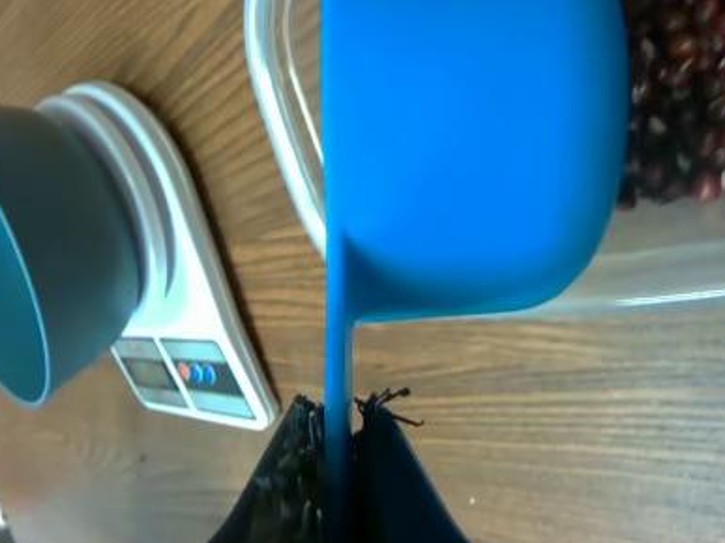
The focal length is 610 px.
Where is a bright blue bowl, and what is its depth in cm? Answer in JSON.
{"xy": [17, 214], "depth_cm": 26.2}
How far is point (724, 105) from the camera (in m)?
0.136
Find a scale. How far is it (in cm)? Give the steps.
Pixel: (184, 354)
Endpoints: (82, 83), (210, 421)
Size in the image = sqrt((210 - 82)^2 + (421 - 83)^2) = 361 px
True size: about 21.8 cm
Depth = focal length * true size / size in the image = 610 * 21.8 / 361 = 36.8 cm
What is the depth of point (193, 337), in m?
0.353
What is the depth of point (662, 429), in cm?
20.7
